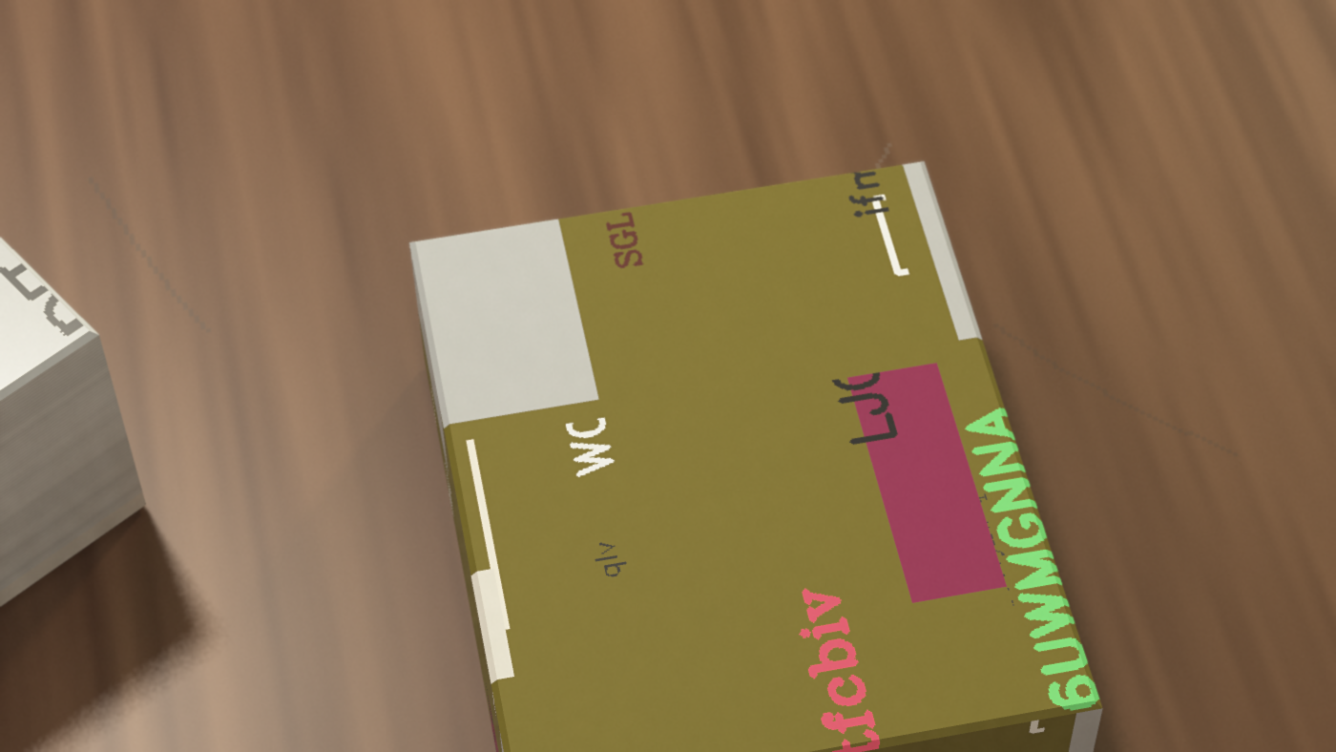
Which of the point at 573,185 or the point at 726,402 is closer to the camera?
the point at 726,402

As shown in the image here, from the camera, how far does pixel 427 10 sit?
0.457m

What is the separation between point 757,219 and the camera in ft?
1.295

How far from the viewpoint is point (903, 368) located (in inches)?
14.95

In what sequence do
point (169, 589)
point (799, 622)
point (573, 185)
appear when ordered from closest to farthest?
point (799, 622) → point (169, 589) → point (573, 185)

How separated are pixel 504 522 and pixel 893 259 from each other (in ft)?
0.215

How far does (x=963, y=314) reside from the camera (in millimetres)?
385

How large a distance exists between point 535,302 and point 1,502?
0.243ft

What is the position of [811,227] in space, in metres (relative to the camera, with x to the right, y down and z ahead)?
(0.019, -0.020, 0.394)

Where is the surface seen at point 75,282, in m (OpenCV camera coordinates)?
(-0.086, -0.014, 0.426)

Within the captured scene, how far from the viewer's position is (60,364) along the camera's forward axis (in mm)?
368

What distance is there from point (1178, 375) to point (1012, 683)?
3.10 inches

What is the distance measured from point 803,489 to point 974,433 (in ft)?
0.078

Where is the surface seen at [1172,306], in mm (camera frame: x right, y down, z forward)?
(73, -10, 421)

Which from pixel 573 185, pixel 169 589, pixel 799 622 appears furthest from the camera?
pixel 573 185

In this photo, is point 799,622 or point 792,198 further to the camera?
point 792,198

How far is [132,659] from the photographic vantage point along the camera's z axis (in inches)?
15.27

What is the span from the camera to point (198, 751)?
0.380m

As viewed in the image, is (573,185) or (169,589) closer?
(169,589)

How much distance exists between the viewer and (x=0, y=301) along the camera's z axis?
1.222 feet

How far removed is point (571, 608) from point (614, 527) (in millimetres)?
13

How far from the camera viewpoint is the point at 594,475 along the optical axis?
1.214 feet

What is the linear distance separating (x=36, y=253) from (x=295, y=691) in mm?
86
